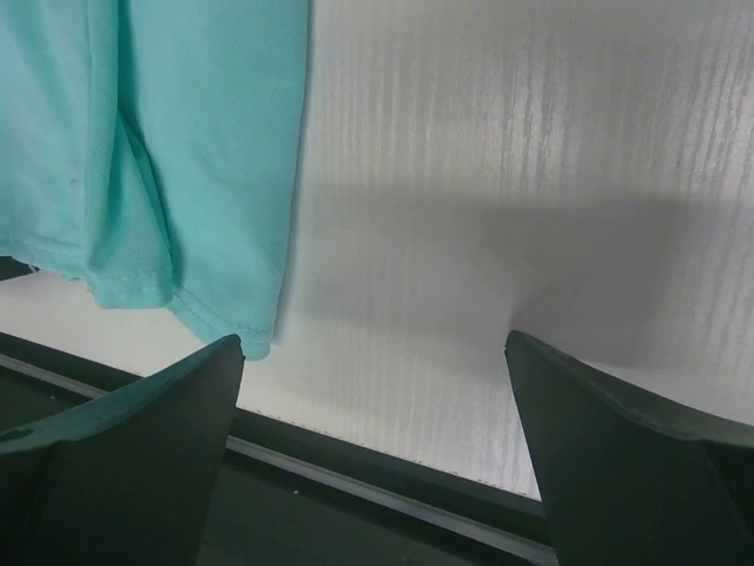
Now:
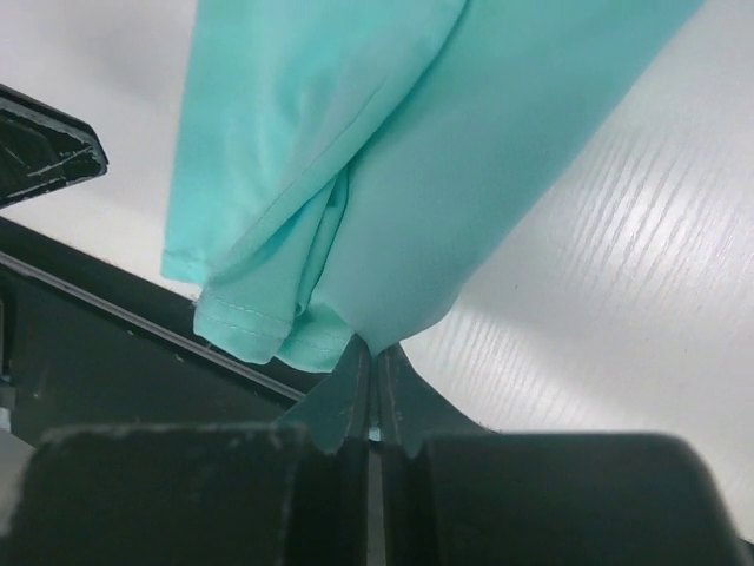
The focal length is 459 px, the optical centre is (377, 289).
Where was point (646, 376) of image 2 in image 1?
hidden
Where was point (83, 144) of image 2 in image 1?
moved
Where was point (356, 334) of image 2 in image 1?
moved
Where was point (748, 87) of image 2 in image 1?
out of view
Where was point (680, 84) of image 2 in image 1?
out of view
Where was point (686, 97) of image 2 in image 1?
out of view
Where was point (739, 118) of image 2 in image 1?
out of view
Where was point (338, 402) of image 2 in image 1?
on the gripper
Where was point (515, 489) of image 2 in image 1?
on the gripper
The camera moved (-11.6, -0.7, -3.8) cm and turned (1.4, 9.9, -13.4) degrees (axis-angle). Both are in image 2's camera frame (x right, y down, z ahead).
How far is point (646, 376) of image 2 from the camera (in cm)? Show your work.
Same point in image 1: hidden, so can't triangulate
Depth: about 21.8 cm
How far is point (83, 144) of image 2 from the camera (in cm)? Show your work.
Same point in image 1: it moved, so can't triangulate
Depth: about 14.3 cm
